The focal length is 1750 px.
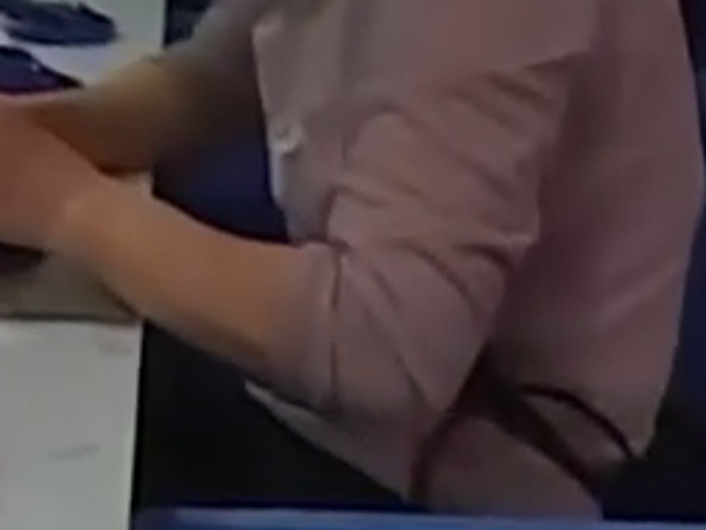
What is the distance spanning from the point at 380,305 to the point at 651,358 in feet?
0.73

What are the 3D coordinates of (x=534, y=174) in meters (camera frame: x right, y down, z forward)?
(0.096, -0.048, 0.932)

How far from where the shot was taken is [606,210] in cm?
101.6

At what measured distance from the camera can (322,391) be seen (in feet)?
3.15

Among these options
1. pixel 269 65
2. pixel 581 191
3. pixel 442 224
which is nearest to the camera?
pixel 442 224

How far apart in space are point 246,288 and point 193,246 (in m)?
0.04

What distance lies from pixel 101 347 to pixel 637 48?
349mm

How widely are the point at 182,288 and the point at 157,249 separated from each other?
0.03m

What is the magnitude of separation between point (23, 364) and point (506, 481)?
29.9cm

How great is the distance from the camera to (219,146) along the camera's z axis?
46.40 inches

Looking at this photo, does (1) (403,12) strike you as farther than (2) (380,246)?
Yes

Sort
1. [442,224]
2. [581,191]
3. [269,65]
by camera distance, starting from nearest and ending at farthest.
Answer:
[442,224] < [581,191] < [269,65]

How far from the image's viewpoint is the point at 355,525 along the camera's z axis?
926mm

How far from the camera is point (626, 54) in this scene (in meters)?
0.99

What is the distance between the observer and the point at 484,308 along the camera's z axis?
3.047 feet

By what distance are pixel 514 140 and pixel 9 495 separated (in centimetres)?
32.9

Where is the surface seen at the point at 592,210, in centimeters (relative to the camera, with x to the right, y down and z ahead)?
(13.7, -3.1, 101.0)

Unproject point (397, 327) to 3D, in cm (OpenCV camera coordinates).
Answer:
(2.3, 3.3, 92.7)

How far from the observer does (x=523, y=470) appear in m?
1.05

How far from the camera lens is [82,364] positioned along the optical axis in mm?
952

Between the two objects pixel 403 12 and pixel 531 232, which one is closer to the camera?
pixel 531 232

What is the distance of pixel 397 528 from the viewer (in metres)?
0.93

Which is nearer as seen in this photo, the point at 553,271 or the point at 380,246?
the point at 380,246
